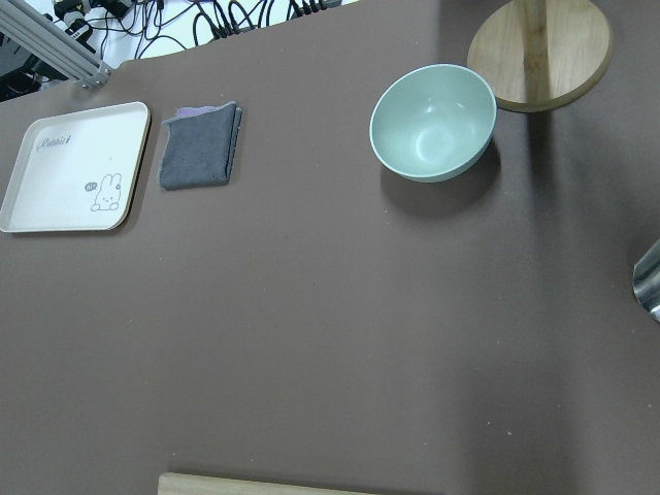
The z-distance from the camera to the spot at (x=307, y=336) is 0.55 m.
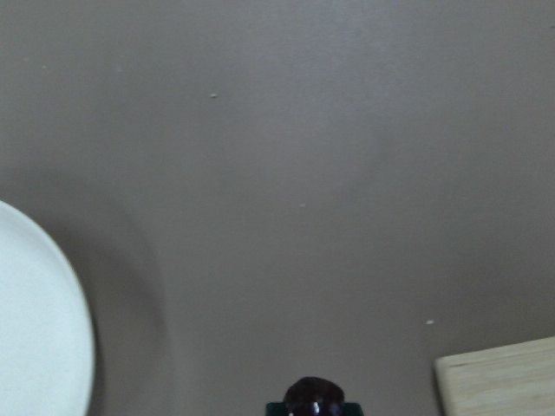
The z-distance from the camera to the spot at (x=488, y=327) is 0.24 m.
